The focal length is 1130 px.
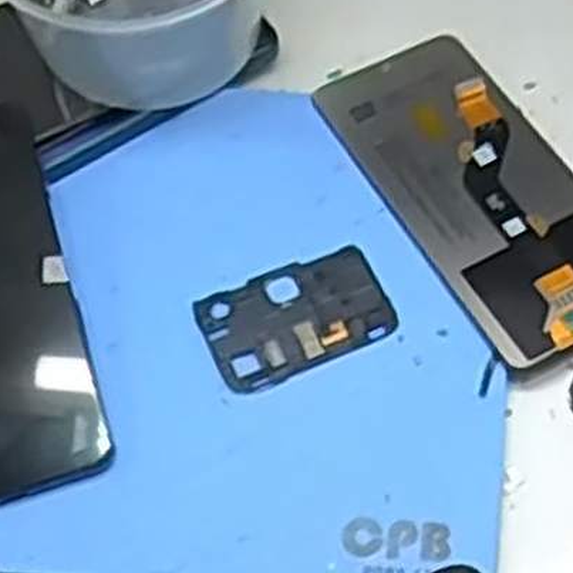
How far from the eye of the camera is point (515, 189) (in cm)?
45.5

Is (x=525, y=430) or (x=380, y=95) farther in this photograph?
(x=380, y=95)

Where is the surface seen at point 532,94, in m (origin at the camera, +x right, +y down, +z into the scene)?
(0.109, -0.085, 0.499)

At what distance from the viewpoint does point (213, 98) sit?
0.505 metres

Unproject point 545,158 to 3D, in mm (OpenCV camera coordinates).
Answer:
(107, -53, 465)

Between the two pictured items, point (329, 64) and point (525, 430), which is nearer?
point (525, 430)

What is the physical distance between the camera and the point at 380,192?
1.525ft

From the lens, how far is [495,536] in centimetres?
38.1

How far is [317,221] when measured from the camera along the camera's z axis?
1.516 ft

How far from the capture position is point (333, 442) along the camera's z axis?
40.5 cm

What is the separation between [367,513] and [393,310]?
0.084 meters

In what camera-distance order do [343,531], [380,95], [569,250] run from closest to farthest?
[343,531] < [569,250] < [380,95]

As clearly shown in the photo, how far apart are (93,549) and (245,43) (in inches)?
8.93

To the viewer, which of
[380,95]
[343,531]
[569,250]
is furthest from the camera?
[380,95]

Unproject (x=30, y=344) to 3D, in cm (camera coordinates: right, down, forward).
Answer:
(-9.1, 2.2, 42.5)

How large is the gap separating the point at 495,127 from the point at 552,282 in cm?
8.2

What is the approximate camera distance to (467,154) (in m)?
0.469

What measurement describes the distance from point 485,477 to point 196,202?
16.6 cm

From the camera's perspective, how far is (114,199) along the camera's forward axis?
0.472 m

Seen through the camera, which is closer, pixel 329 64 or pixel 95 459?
pixel 95 459

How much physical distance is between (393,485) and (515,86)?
0.204 meters

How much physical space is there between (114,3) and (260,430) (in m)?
0.214

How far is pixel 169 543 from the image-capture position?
38.9 cm
